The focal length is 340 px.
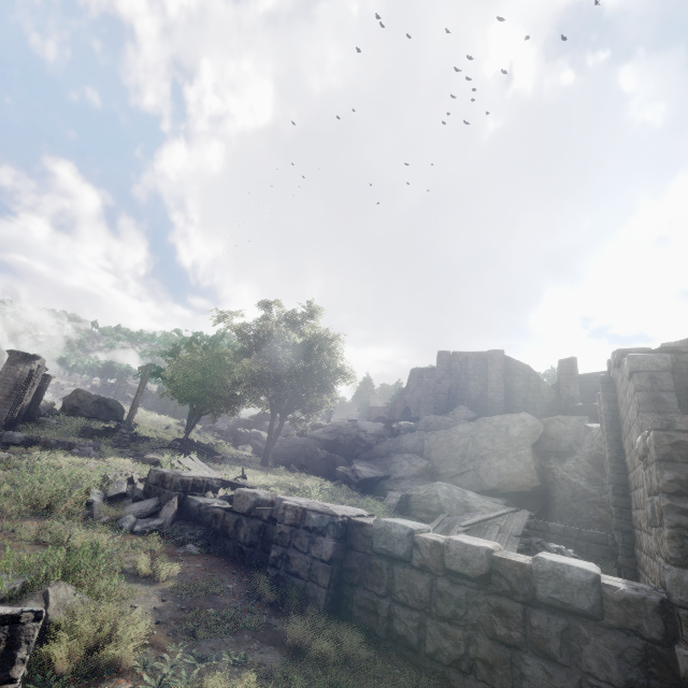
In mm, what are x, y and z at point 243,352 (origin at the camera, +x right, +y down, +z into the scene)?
(-8542, 685, 29234)

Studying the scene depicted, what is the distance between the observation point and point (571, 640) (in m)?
3.87

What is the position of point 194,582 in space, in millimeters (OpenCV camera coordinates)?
(-2330, 3699, 5344)

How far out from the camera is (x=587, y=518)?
17.3 metres

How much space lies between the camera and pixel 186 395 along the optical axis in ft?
95.2

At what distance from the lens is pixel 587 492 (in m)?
17.6

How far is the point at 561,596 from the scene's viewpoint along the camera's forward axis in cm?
400

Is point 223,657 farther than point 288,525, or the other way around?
point 288,525

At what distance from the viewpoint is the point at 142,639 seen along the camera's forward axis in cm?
389

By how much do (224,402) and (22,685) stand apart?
2708 centimetres

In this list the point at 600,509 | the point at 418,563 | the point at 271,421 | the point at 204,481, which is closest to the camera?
the point at 418,563

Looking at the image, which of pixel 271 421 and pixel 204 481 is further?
pixel 271 421

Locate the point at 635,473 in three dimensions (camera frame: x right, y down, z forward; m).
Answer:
(7.30, 3.24, 8.60)

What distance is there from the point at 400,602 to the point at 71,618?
403 cm

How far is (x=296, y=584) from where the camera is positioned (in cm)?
550

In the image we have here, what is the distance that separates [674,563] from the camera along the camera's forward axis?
344cm

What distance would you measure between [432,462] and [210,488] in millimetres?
19891

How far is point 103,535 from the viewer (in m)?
6.09

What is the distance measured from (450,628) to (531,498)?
774 inches

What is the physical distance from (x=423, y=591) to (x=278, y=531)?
2.57 meters

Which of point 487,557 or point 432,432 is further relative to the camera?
point 432,432

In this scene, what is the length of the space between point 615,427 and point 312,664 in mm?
11936

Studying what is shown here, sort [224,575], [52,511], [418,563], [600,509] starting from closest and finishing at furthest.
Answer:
[418,563] → [224,575] → [52,511] → [600,509]
